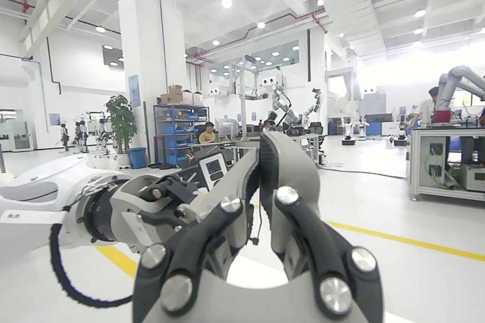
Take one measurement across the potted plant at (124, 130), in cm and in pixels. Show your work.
Actual size: about 54.2 cm
Endpoints: (113, 132), (136, 128)
Size in pixels = sqrt((136 - 113)^2 + (132 - 128)^2) = 23 px
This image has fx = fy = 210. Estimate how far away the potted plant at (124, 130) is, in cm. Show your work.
Distance = focal length * actual size / size in pixels = 210 * 54.2 / 23 = 494.9 cm
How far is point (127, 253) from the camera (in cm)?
179.4
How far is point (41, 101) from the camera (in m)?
6.852
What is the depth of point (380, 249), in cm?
169.2
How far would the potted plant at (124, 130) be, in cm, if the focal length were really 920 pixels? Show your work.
Distance = focal length * actual size / size in pixels = 920 * 54.2 / 23 = 2168.0 cm
